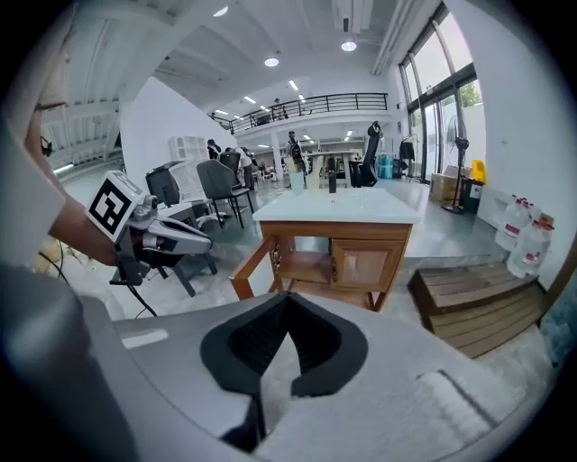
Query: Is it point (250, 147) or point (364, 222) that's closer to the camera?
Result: Point (364, 222) is closer to the camera.
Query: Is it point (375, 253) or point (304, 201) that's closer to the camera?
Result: Point (375, 253) is closer to the camera.
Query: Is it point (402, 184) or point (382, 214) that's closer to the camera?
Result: Point (382, 214) is closer to the camera.
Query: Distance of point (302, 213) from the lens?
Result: I'd say 18.7 inches.
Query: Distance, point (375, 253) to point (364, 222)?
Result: Best guess: 5.8 inches.
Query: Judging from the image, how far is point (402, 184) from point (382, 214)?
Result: They're about 156.9 inches apart.
